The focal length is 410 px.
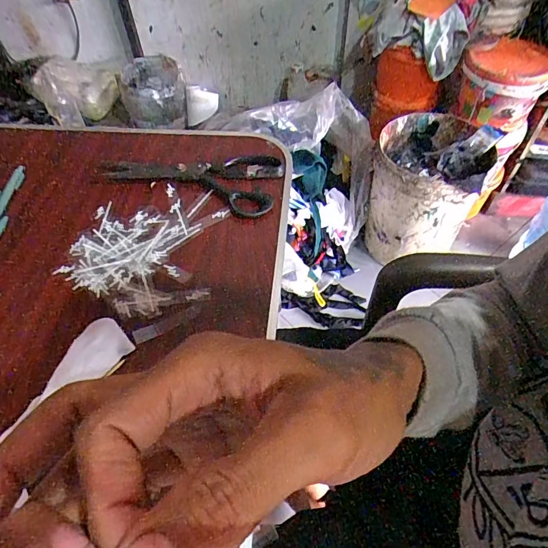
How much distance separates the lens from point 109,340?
1.307 ft

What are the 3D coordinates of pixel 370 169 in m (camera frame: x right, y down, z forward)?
(0.277, -0.301, 1.193)

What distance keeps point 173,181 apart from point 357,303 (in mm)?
818

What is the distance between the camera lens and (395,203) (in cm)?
107.1

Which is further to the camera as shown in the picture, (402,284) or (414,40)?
(414,40)

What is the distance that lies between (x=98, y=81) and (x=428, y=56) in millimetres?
1088

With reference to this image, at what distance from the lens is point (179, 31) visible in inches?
48.96

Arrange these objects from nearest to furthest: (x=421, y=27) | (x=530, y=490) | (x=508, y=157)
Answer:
(x=530, y=490)
(x=421, y=27)
(x=508, y=157)

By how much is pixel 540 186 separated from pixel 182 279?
3.945ft

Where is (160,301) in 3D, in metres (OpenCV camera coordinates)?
(-0.118, 0.029, 0.433)

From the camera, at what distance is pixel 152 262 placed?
0.467 m

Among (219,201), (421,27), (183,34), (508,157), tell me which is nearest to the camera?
(219,201)

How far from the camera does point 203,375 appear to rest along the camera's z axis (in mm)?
148

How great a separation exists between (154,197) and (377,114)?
0.827 meters

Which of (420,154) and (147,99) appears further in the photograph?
(147,99)

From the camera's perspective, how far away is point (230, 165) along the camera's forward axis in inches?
21.37

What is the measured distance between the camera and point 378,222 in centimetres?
117.1

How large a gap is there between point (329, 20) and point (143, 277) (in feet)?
3.727

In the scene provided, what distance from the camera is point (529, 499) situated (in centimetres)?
29.4

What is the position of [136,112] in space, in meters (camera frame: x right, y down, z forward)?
(-0.490, -0.576, 1.476)

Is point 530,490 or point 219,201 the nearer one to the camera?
point 530,490

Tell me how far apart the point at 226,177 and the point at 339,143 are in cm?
67.5

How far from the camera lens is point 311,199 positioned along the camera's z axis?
112.6 centimetres
